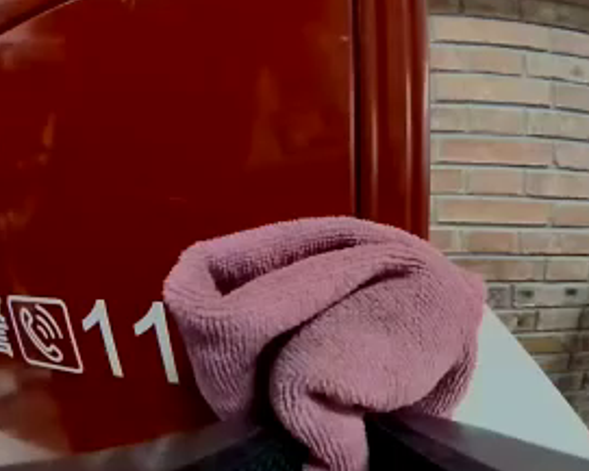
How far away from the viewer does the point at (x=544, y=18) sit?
About 45.5 cm
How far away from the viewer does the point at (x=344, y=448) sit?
About 7.8 cm
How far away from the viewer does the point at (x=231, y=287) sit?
About 9.7 cm
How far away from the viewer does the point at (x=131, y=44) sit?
About 10.4 cm
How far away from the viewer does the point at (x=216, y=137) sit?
About 10.4 cm
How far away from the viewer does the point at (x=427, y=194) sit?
About 9.6 cm
